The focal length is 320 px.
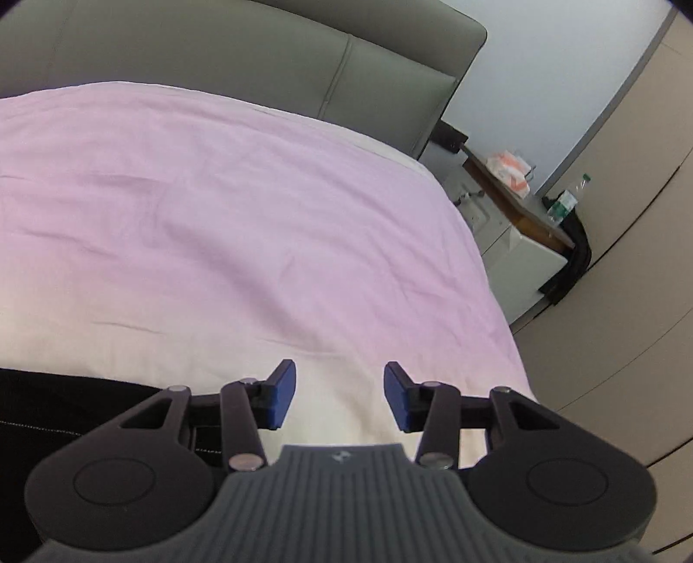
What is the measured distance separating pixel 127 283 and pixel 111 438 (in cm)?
15.9

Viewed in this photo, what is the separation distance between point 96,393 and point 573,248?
1.257m

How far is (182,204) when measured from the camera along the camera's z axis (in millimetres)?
221

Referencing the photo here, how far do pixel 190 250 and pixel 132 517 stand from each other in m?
0.201

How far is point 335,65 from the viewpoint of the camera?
0.510 metres

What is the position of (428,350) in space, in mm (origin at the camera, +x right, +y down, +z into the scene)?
(79, 54, 270)

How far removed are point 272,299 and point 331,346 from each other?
55 mm

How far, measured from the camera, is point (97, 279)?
0.167 m

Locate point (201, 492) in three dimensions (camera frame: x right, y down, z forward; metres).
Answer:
(-0.025, 0.036, 0.044)

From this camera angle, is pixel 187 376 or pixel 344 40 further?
pixel 344 40

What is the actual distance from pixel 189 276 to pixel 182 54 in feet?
1.689

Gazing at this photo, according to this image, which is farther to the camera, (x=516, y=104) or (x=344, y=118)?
(x=516, y=104)

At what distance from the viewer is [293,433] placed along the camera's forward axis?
0.187m

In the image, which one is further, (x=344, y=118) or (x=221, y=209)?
(x=344, y=118)

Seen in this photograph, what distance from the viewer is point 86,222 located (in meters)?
0.176

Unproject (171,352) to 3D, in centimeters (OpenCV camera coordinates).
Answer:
(-10.5, 4.0, 17.5)

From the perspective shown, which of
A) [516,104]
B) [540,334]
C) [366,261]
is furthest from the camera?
[540,334]

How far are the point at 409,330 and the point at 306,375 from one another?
106mm

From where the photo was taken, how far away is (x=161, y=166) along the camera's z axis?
0.225 m

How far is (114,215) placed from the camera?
7.44 inches

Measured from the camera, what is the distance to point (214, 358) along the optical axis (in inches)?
7.37

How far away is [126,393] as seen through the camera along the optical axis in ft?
0.489

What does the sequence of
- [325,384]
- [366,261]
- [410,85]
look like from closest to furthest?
1. [325,384]
2. [366,261]
3. [410,85]
